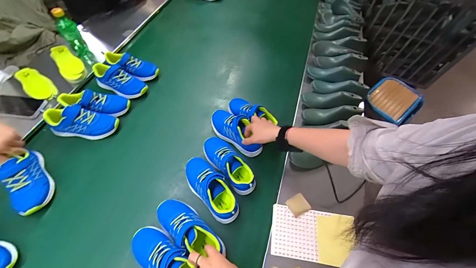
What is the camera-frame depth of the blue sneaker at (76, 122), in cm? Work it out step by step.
Edge pixels: (42, 117), (118, 125)
Real size across the line of sight: about 23.7 cm
Apparent size = sqrt((118 - 42)^2 + (125 - 117)^2) = 76 px
Focal length: about 200 px
Distance from the camera = focal length * real size / apparent size = 200 * 23.7 / 76 = 62.4 cm
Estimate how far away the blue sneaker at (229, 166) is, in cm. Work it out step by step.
Edge pixels: (206, 139), (252, 191)
Real size across the line of sight: about 20.5 cm
Apparent size = sqrt((252 - 206)^2 + (191 - 139)^2) = 69 px
Distance from the camera = focal length * real size / apparent size = 200 * 20.5 / 69 = 59.4 cm
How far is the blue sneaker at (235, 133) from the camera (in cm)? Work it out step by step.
Edge pixels: (212, 113), (262, 148)
Real size across the line of sight: about 19.4 cm
Apparent size = sqrt((262 - 212)^2 + (148 - 113)^2) = 61 px
Distance from the camera = focal length * real size / apparent size = 200 * 19.4 / 61 = 63.6 cm
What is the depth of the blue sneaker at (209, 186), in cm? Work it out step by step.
Edge pixels: (188, 160), (236, 218)
Real size across the line of sight: about 20.4 cm
Apparent size = sqrt((236 - 188)^2 + (218 - 160)^2) = 75 px
Distance from the camera = focal length * real size / apparent size = 200 * 20.4 / 75 = 54.4 cm
